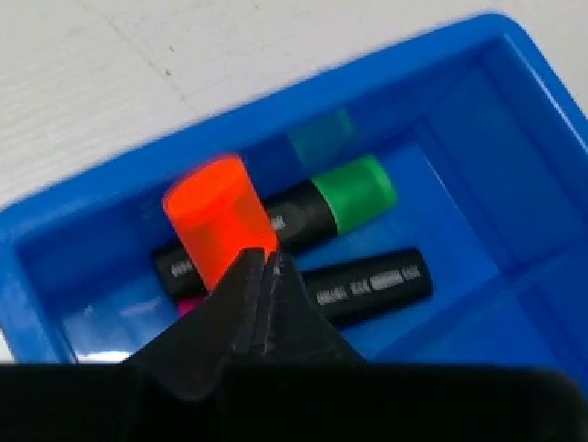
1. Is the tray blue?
Yes, it is blue.
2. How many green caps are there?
One green cap.
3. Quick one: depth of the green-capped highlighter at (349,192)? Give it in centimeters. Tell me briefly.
Around 25.2 centimeters.
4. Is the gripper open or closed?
The gripper looks closed, with its fingertips close together.
